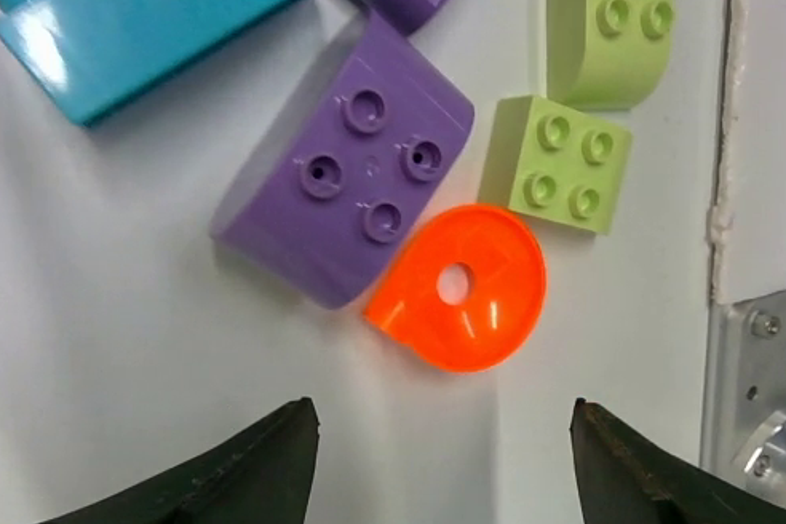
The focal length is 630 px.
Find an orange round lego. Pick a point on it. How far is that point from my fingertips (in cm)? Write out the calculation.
Where the fingertips would meet: at (442, 419), depth ≈ 14.9 cm
Orange round lego: at (470, 331), depth ≈ 18.0 cm
Ahead = object depth - fingertip depth = 18.0 - 14.9 = 3.1 cm
Right of the fingertips ≈ 0.7 cm
Down from the fingertips ≈ -2.1 cm
Straight-line distance = √(ahead² + right² + down²) = √(3.1² + 0.7² + (-2.1)²) = 3.8 cm
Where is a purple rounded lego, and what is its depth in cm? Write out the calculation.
Position in the image: (321, 211)
Edge pixels: (275, 272), (427, 60)
Size in pixels = √((427 - 275)² + (272 - 60)²) = 261 px
True size ≈ 5.7 cm
Distance = focal length × true size / size in pixels = 630 × 5.7 / 261 = 13.8 cm
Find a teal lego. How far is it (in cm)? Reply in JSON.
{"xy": [98, 37], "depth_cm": 11.1}
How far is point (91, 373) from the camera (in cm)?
15.1
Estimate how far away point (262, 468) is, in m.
0.112
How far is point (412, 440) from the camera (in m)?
0.198
